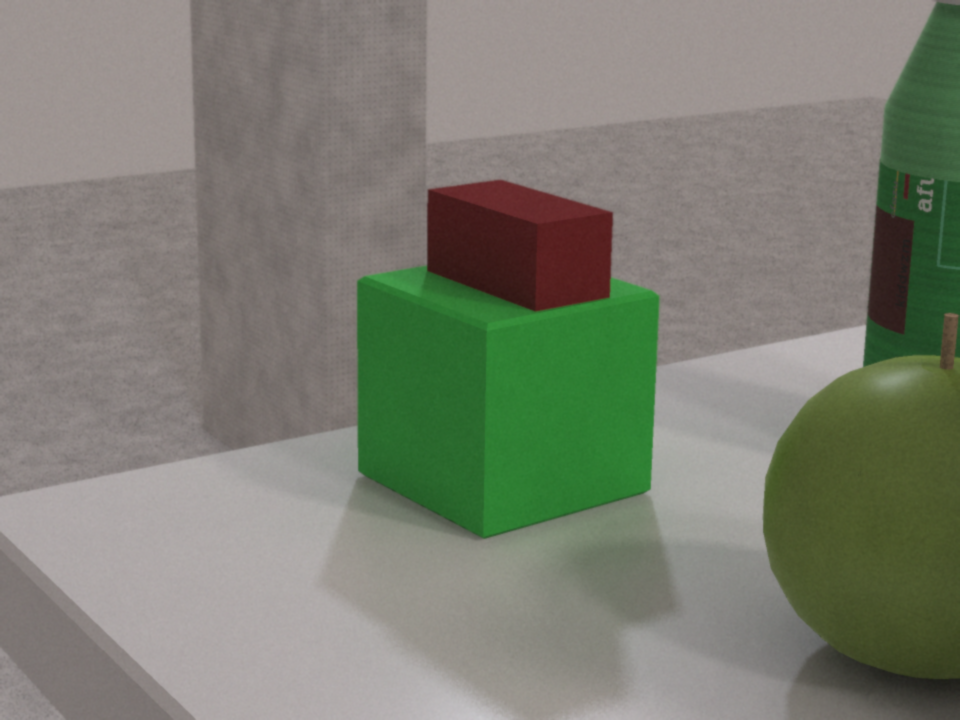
Q1. How far does the block seen at column 504, row 399 sit from point column 451, row 393?
A1. Roughly 1.4 centimeters.

Q2. Quick one: depth of point column 451, row 393?
A2. Roughly 40.9 centimeters.

Q3. Range to point column 474, row 287?
A3. Roughly 42.2 centimeters.

Q4. Distance from camera: which is greater, point column 860, row 246 or the block seen at column 504, row 399?
A4. Point column 860, row 246.

Q5. depth of point column 420, row 261
A5. Roughly 274.8 centimeters.

Q6. I'm checking: point column 610, row 278 further than 80 centimeters from the camera? Answer yes or no.
A6. No.

Q7. Please estimate how far point column 474, row 287 lies from point column 375, row 539.
A7. Roughly 6.2 centimeters.

Q8. What's the camera depth reading for point column 375, row 539?
A8. Roughly 40.9 centimeters.

